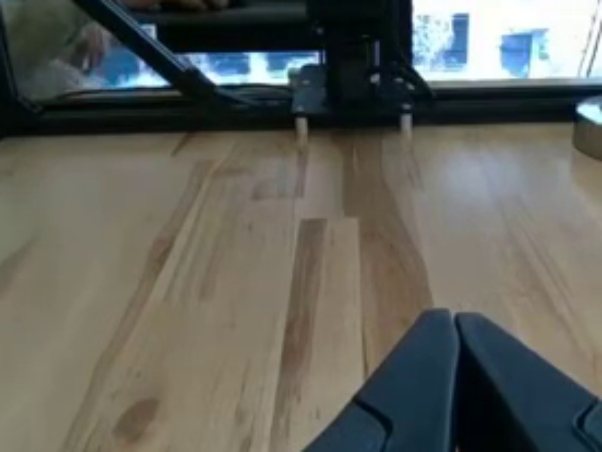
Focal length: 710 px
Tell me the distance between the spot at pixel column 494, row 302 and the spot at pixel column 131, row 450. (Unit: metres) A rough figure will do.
0.22 metres
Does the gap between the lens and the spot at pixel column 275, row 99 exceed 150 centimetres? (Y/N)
N
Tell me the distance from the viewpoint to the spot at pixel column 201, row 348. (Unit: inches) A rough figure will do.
16 inches
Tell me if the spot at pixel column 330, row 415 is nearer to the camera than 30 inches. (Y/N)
Y
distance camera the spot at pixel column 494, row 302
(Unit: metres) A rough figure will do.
0.42 metres
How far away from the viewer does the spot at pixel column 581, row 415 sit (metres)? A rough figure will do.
0.07 metres
